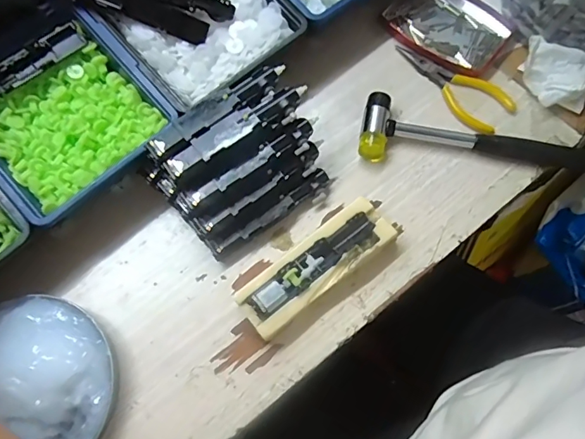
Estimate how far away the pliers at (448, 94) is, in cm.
46.1
